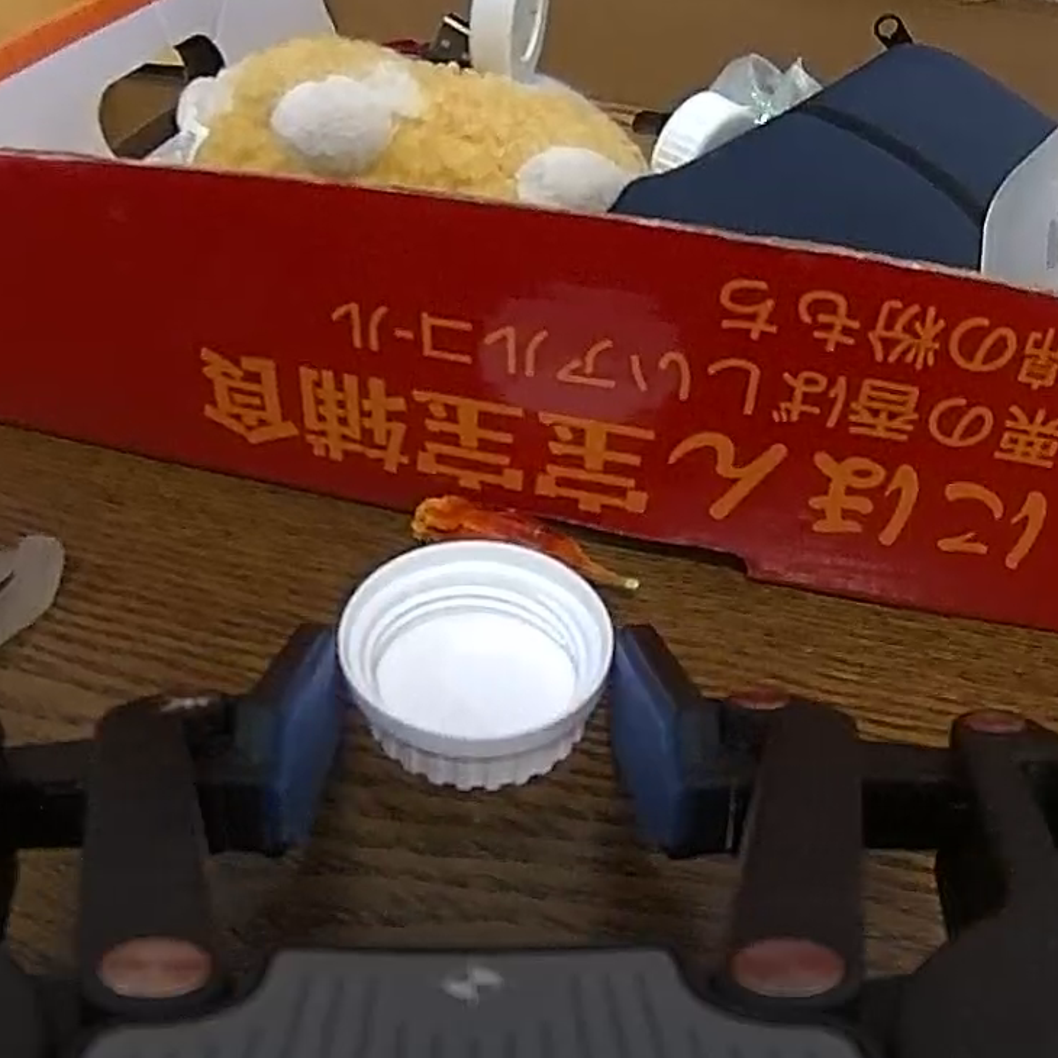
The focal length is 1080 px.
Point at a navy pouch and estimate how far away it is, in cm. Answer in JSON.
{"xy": [852, 167], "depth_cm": 20.0}
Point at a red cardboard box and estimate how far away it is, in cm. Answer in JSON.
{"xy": [619, 422], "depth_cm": 17.4}
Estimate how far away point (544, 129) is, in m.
0.212
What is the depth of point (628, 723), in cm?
11.8
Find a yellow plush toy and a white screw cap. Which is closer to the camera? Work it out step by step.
Yellow plush toy: pixel (400, 121), depth ≈ 20.5 cm
White screw cap: pixel (474, 676), depth ≈ 13.4 cm
Compare the depths: 13.4 < 20.5
Answer: white screw cap
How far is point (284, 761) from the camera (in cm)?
9.9
